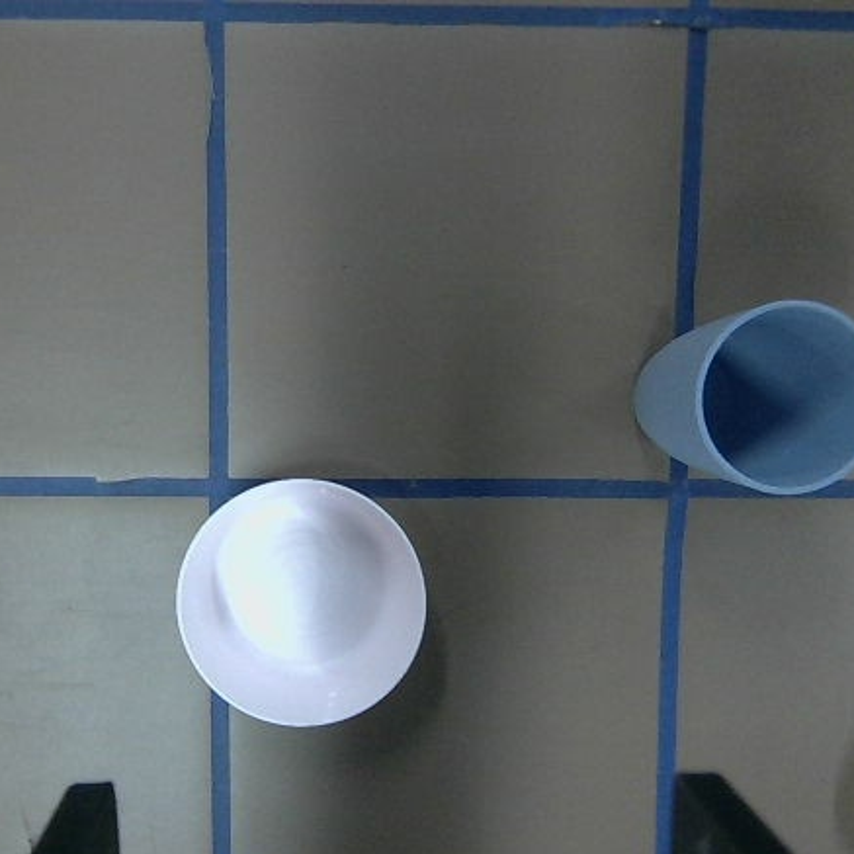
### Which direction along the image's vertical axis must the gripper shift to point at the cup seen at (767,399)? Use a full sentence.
To be aimed dead at the cup seen at (767,399), I should move in my camera view up.

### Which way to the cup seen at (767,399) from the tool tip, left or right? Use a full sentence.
Aligning the TCP with the cup seen at (767,399) requires a shift to the right.

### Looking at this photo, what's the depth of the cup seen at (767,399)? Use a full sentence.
The camera's distance to the cup seen at (767,399) comes out to 44.0 centimetres.

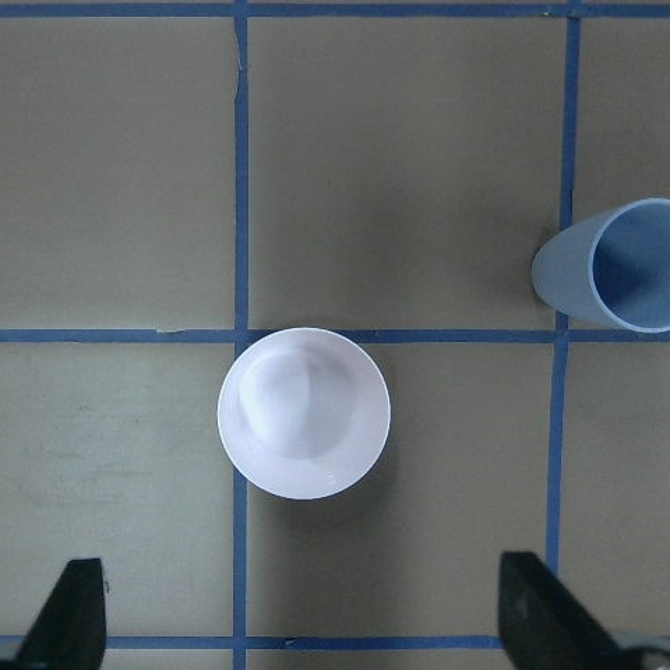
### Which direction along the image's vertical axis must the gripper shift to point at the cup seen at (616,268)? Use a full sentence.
To be aimed dead at the cup seen at (616,268), I should move in my camera view up.

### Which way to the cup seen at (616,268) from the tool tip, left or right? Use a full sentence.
Aligning the TCP with the cup seen at (616,268) requires a shift to the right.

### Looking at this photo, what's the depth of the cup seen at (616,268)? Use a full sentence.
The camera's distance to the cup seen at (616,268) comes out to 46.3 centimetres.

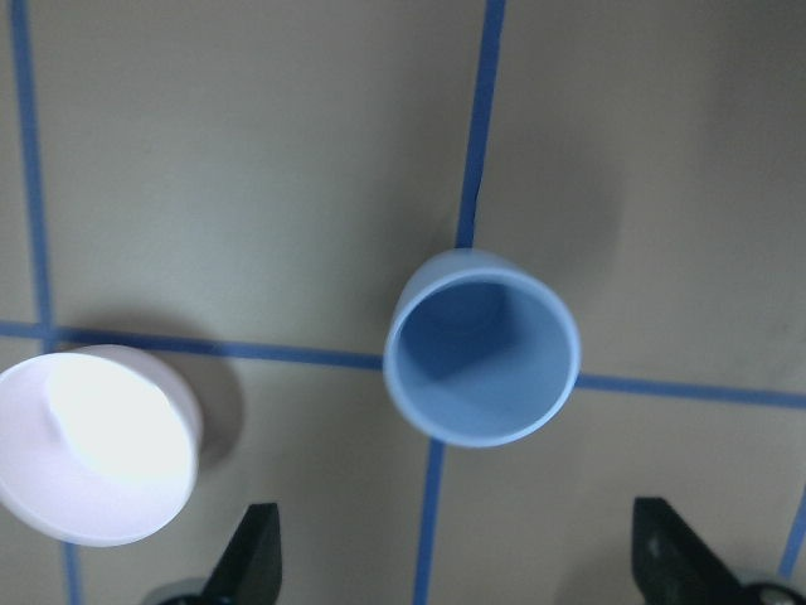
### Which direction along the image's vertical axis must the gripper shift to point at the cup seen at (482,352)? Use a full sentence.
To be aimed dead at the cup seen at (482,352), I should move in my camera view up.

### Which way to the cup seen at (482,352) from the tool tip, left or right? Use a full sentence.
Aligning the TCP with the cup seen at (482,352) requires a shift to the right.

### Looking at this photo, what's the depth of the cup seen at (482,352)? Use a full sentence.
The camera's distance to the cup seen at (482,352) comes out to 32.4 centimetres.

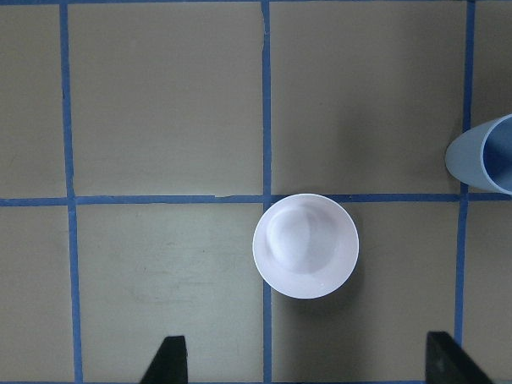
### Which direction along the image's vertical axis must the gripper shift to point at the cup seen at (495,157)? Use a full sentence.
To be aimed dead at the cup seen at (495,157), I should move in my camera view up.

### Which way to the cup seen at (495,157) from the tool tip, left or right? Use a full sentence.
Aligning the TCP with the cup seen at (495,157) requires a shift to the right.

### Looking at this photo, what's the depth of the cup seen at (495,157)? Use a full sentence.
The camera's distance to the cup seen at (495,157) comes out to 45.8 centimetres.

